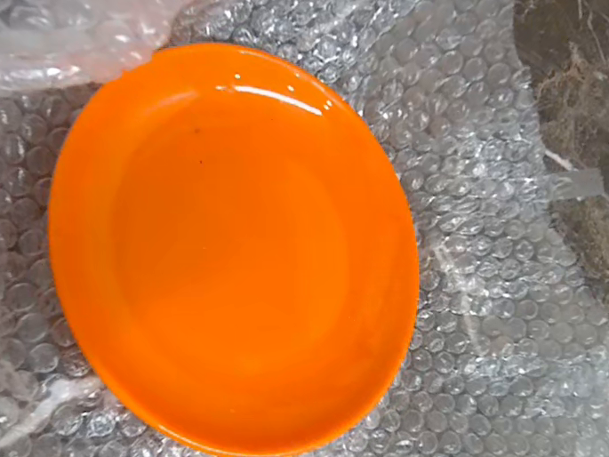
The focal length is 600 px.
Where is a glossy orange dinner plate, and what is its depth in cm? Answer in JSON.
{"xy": [232, 247], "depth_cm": 24.0}
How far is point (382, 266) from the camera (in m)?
0.263
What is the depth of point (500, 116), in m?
0.349
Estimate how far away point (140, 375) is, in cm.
20.6
